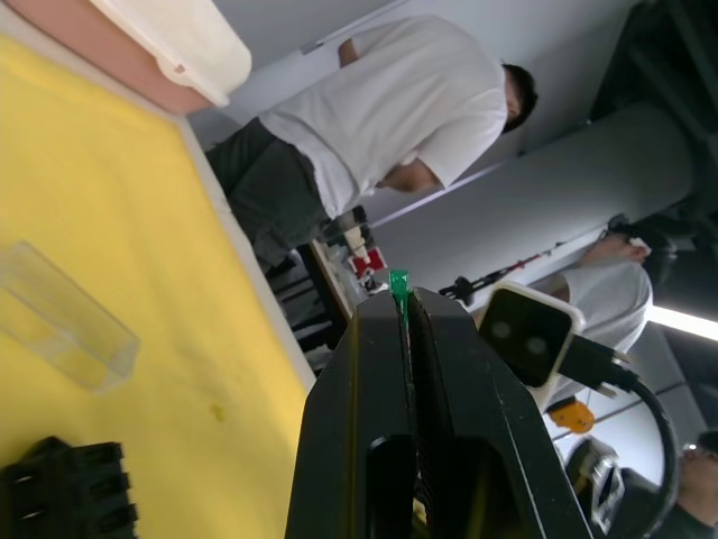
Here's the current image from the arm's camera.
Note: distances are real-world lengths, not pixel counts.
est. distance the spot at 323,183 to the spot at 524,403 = 108cm
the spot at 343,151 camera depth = 111cm
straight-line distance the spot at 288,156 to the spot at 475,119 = 48cm
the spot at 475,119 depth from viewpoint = 112cm
